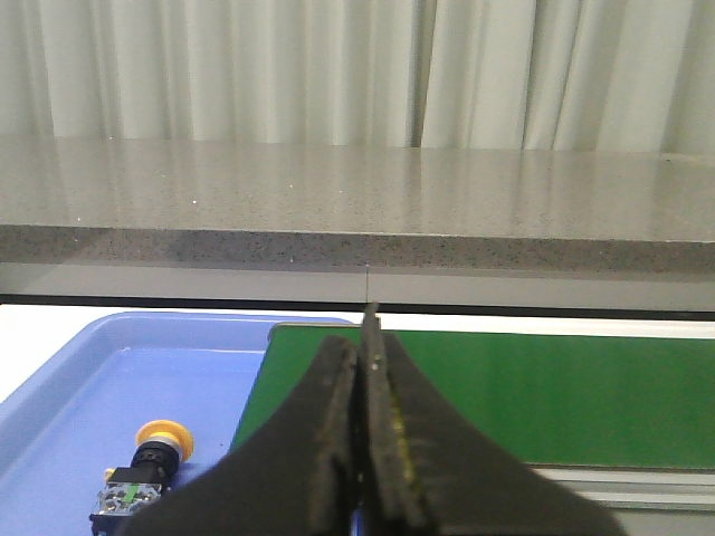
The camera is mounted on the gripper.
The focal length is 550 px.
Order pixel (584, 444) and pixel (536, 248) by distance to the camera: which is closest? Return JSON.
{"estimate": "pixel (584, 444)"}

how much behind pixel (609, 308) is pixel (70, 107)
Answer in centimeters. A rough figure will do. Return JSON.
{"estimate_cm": 52}

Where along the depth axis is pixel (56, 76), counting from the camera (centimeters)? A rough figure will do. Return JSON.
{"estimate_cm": 111}

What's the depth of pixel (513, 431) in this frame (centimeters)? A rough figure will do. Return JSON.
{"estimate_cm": 32}

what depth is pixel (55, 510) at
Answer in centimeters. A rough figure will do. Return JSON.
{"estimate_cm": 35}

